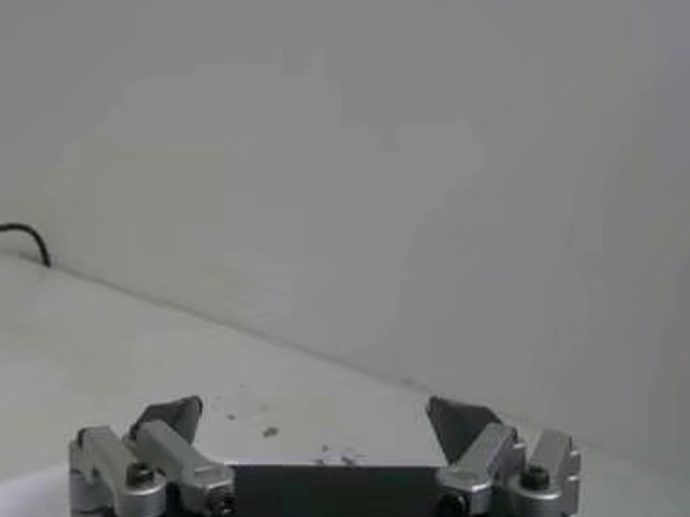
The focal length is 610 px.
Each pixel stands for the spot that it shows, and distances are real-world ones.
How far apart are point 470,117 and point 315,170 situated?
13.3cm

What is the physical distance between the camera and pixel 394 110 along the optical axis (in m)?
0.499

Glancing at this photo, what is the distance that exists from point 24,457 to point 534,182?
40.2 cm

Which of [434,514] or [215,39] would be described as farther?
[215,39]

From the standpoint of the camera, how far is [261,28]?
0.512 metres

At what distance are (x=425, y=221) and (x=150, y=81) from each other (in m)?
0.279

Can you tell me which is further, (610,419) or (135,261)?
(135,261)

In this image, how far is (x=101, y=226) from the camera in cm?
57.9

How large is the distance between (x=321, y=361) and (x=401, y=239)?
0.422 ft

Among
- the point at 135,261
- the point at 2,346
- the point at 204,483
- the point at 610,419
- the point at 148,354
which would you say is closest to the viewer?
the point at 204,483

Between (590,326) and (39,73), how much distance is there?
1.810 feet

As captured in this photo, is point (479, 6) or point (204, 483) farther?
point (479, 6)

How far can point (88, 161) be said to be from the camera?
1.872 ft

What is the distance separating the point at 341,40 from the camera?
1.636 feet

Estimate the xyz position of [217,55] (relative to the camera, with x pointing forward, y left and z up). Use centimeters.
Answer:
(52.4, 11.2, 17.8)

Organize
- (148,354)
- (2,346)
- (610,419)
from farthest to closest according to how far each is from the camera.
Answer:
1. (610,419)
2. (148,354)
3. (2,346)

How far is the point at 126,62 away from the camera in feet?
1.787

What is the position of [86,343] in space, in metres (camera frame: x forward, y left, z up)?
(0.450, 0.201, -0.066)

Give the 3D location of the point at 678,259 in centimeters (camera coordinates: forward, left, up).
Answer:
(47.8, -24.9, -0.1)

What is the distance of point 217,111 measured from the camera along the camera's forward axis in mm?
532

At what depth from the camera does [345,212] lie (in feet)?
1.716

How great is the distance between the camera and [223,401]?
16.53 inches

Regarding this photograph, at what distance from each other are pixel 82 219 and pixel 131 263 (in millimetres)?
68
